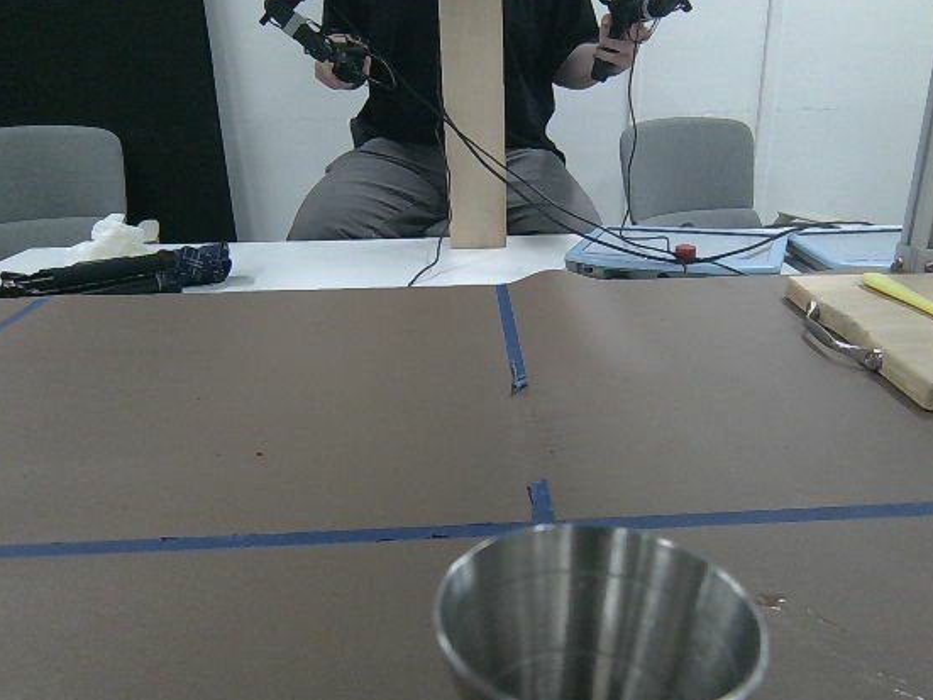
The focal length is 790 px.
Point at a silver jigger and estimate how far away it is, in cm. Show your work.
Location: (603, 650)
Opposite edges: (451, 666), (766, 666)
Apparent size = 766 − 451 = 315 px
Actual size ≈ 4.9 cm
Depth = focal length × actual size ÷ apparent size = 790 × 4.9 ÷ 315 = 12.3 cm
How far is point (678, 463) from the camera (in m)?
0.403
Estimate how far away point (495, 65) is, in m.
1.202
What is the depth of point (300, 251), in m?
1.300
